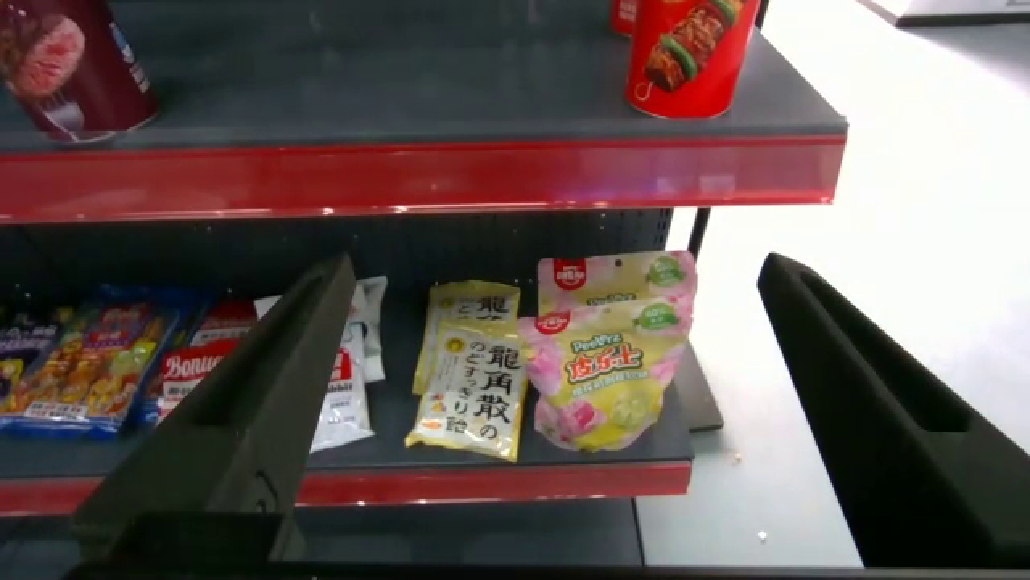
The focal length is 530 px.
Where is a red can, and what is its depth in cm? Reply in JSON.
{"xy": [692, 33], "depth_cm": 27.6}
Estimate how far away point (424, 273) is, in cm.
81.1
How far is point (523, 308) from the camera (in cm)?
76.9
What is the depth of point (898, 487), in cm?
8.1
